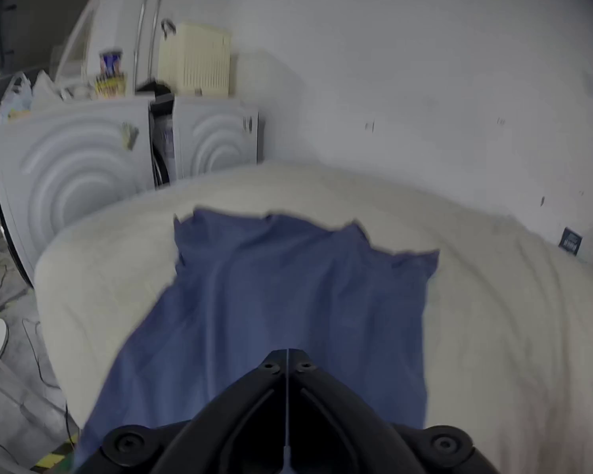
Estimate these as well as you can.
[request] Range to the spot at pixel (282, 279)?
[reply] 25.1 centimetres or so.
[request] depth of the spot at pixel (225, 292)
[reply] About 22.8 centimetres.
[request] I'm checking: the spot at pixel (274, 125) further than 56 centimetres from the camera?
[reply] Yes.
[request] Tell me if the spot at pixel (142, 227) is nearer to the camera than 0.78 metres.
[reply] Yes.
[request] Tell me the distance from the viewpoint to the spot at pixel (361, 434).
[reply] Somewhere near 4.5 centimetres.
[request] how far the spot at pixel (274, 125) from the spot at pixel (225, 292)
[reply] Close to 126.9 centimetres.
